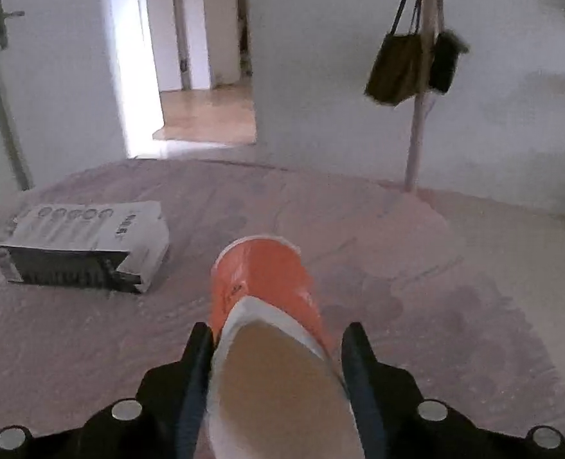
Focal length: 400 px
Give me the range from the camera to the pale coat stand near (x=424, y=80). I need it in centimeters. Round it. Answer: Approx. 118 cm
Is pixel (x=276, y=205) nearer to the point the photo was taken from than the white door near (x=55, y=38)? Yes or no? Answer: Yes
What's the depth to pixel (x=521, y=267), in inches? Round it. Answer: Approx. 48 in
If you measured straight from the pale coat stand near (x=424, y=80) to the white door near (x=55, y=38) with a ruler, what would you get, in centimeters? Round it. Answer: Approx. 139 cm
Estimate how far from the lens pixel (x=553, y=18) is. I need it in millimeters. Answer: Approx. 1058 mm
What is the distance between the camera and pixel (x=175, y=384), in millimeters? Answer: Approx. 90 mm
